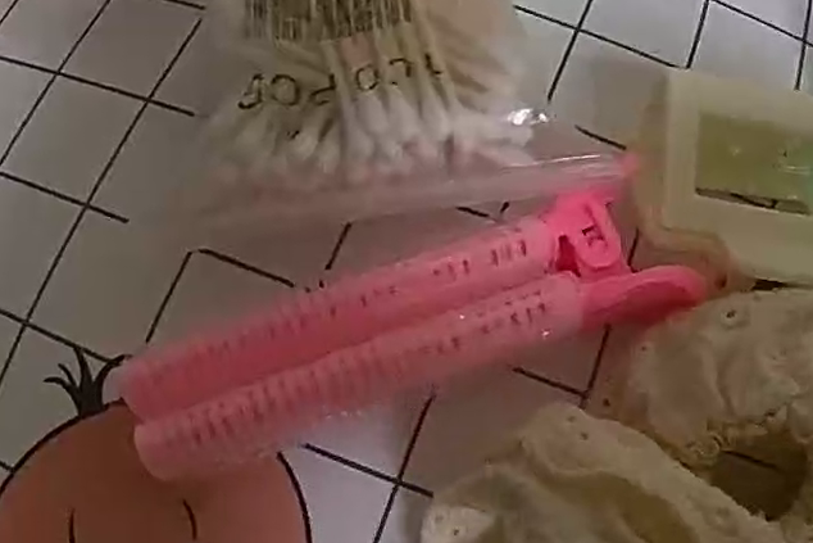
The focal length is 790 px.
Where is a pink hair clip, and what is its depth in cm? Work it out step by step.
Pixel: (387, 338)
Edges: (136, 445), (622, 246)
Span in pixels = √((622 − 136)² + (445 − 246)²) = 525 px
Actual span ≈ 9.4 cm
Distance from the camera = focal length × actual span ÷ span in pixels = 790 × 9.4 ÷ 525 = 14.1 cm
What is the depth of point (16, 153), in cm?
15.7
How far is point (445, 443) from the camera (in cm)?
15.3
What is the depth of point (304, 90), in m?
0.14
